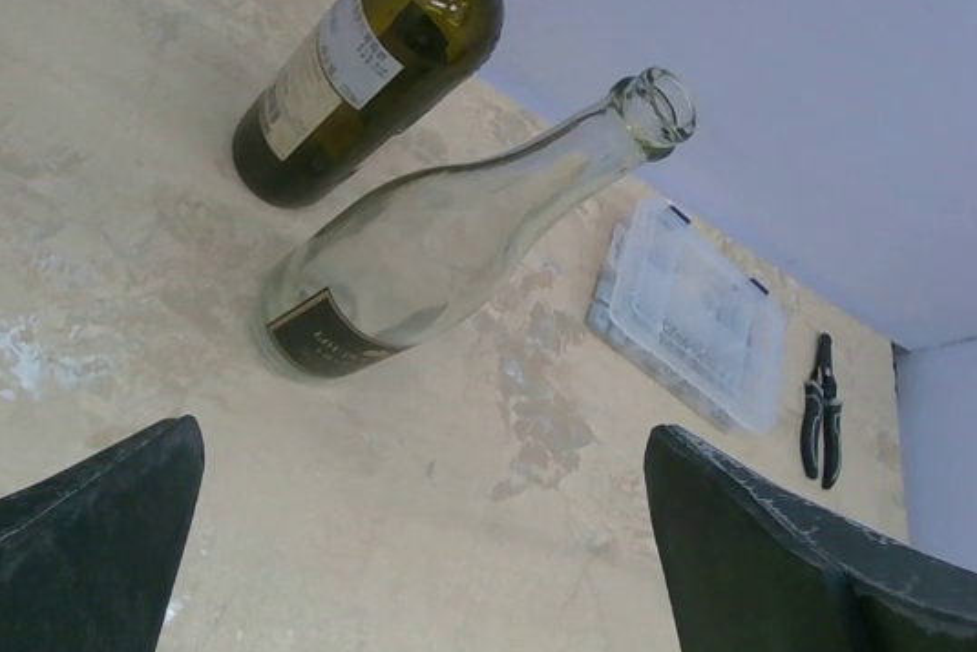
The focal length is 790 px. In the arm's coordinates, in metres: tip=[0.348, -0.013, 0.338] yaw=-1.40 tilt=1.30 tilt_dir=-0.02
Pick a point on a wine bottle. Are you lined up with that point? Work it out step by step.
Wine bottle: at (404, 35)
Where the gripper would land if it went straight down: (72, 557)
Gap right in the image ~ 0.068 m
Gap up in the image ~ 0.227 m
Image right, in the arm's axes = (cos(yaw), sin(yaw)) = (cos(-1.40), sin(-1.40)) = (0.170, -0.985)
Image up, in the arm's axes = (-sin(yaw), cos(yaw)) = (0.985, 0.170)
Move = gap right * image right + gap up * image up = 0.068 * (0.170, -0.985) + 0.227 * (0.985, 0.170) = (0.235, -0.028) m
Target = tip + move = (0.348, -0.013) + (0.235, -0.028) = (0.583, -0.041) m
Length of the move = sqrt(0.235**2 + (-0.028)**2) = 0.237 m
Lined up (within 0.02 m)? 0.237 >= 0.02, so no
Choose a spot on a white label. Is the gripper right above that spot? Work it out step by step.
White label: at (362, 64)
Where the gripper would land if it went straight down: (72, 557)
Gap right in the image ~ 0.060 m
Gap up in the image ~ 0.225 m
Image right, in the arm's axes = (cos(yaw), sin(yaw)) = (cos(-1.40), sin(-1.40)) = (0.170, -0.985)
Image up, in the arm's axes = (-sin(yaw), cos(yaw)) = (0.985, 0.170)
Move = gap right * image right + gap up * image up = 0.060 * (0.170, -0.985) + 0.225 * (0.985, 0.170) = (0.232, -0.021) m
Target = tip + move = (0.348, -0.013) + (0.232, -0.021) = (0.580, -0.034) m
Length of the move = sqrt(0.232**2 + (-0.021)**2) = 0.233 m
Lined up (within 0.02 m)? 0.233 >= 0.02, so no
